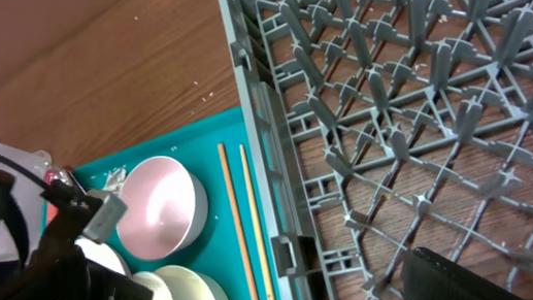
what sideways move puts the gripper in line with the chopstick @ column 222, row 148, in centimeters?
Answer:
3.1 cm to the left.
What's the left-right separation from the fingertips to the teal tray @ column 212, row 256, in centimeters?
Answer:
3.9 cm to the left.
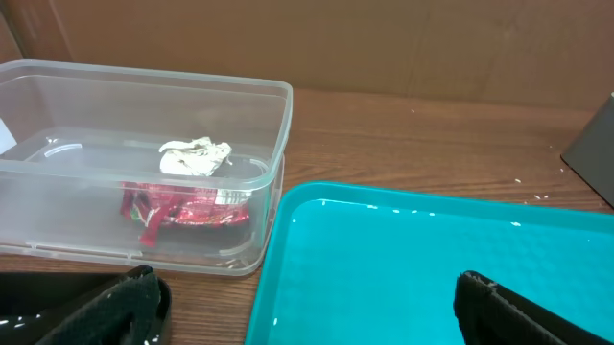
what sideways move puts the gripper in line with the red wrapper @ column 156, row 204, in centimeters?
Answer:
11.5 cm to the left.
What's the left-right separation from the fingertips to the teal tray @ column 374, row 248, in centimeters?
Answer:
6.5 cm to the right.
